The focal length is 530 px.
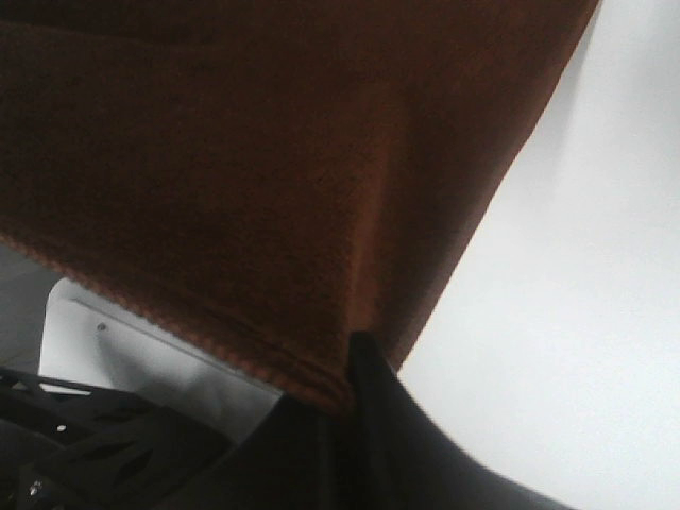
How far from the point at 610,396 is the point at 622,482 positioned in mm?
53

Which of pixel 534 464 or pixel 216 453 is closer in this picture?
pixel 534 464

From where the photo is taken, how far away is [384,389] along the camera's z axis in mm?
92

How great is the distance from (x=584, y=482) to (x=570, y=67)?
229 mm

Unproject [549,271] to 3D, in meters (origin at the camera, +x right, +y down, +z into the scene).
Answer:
(0.111, 0.018, 0.283)

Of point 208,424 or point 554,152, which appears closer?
point 554,152

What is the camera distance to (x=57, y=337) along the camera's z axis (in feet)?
2.050

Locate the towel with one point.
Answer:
(255, 160)

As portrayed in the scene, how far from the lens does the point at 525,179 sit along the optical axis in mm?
276

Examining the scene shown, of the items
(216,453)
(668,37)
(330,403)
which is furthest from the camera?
(216,453)

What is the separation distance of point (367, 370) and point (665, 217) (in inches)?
9.01

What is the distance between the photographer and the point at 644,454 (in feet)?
0.959

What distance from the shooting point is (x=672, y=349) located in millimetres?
276

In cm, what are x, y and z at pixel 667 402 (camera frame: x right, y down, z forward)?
(17.3, 8.7, 28.4)

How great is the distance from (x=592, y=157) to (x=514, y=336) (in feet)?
0.339

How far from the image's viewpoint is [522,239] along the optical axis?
0.283m

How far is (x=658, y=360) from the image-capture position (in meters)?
0.280

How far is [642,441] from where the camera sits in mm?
291
